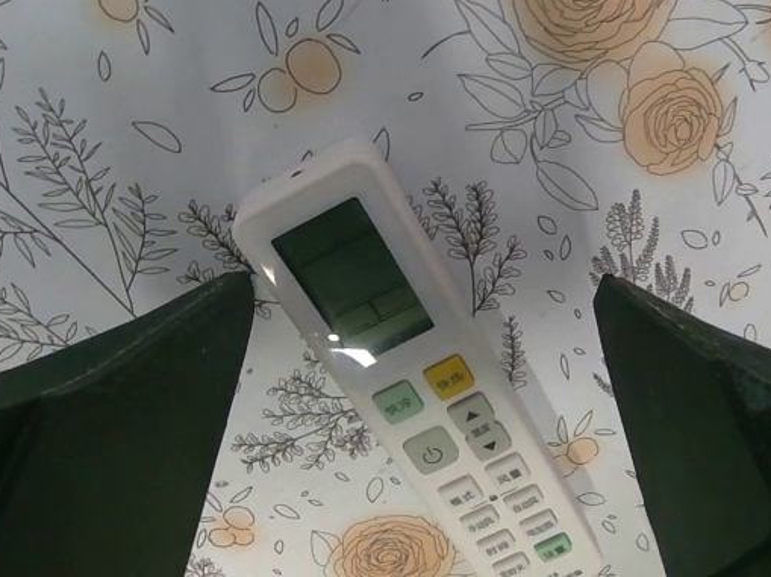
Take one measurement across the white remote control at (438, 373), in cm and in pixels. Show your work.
Physical span ~ 3.6 cm
Edge pixels: (363, 417), (487, 345)
Span in pixels = sqrt((487 - 363)**2 + (417 - 345)**2) = 143 px
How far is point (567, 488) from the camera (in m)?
0.166
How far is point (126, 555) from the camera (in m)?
0.090
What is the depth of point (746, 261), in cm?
16.5
